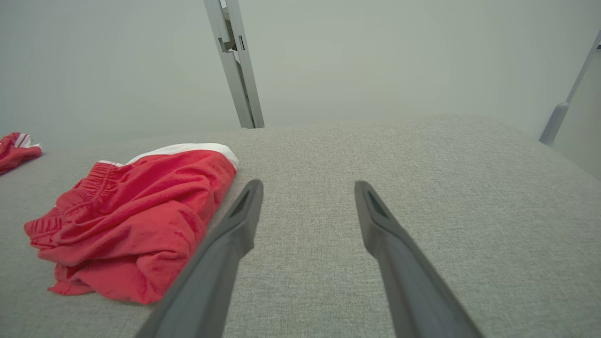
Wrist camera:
1. What's the depth of the point at 140,26 in this frame?
A: 59.4 centimetres
B: 95.0 centimetres
C: 37.1 centimetres
A
2. Looking at this photo, would you say the point at 280,317 is nearer to the camera than the point at 275,175?
A: Yes
B: No
A
3. farther from camera: the point at 127,228 than the point at 227,33?
A: Yes
B: No
B
4. Is the point at 203,142 less than 60 centimetres away from where the picture was taken?
A: No
B: Yes
B
5. More than 40 centimetres between the camera and the point at 536,272?
A: Yes
B: No
B
